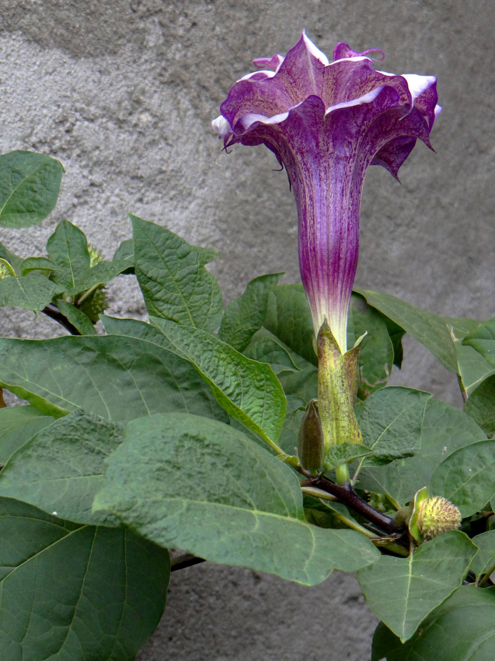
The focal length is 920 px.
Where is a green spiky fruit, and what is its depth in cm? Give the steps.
Position in the image: (437, 516)
Opposite edges: (418, 524), (458, 508)
Span in pixels = √((458 - 418)² + (524 - 508)²) = 43 px
Real span ≈ 1.8 cm
Distance from the camera = focal length · real span / span in pixels = 920 · 1.8 / 43 = 38.5 cm
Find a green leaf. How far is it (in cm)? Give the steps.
Position in the image: (220, 501)
Opposite edges: (115, 451), (363, 564)
Span in pixels = √((363 - 115)² + (564 - 451)²) = 273 px
Real span ≈ 9.4 cm
Distance from the camera = focal length · real span / span in pixels = 920 · 9.4 / 273 = 31.7 cm
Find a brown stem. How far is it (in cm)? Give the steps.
Position in the image: (352, 502)
Opposite edges: (308, 477), (400, 530)
Span in pixels = √((400 - 308)² + (530 - 477)²) = 106 px
Real span ≈ 4.6 cm
Distance from the camera = focal length · real span / span in pixels = 920 · 4.6 / 106 = 39.9 cm
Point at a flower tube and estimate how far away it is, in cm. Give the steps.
Position in the image: (328, 150)
Opposite edges: (304, 34), (341, 352)
Span in pixels = √((341 - 304)² + (352 - 34)²) = 320 px
Real span ≈ 14.9 cm
Distance from the camera = focal length · real span / span in pixels = 920 · 14.9 / 320 = 42.8 cm
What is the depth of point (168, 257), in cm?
46.7
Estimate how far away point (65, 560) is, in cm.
39.5
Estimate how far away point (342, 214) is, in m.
0.436
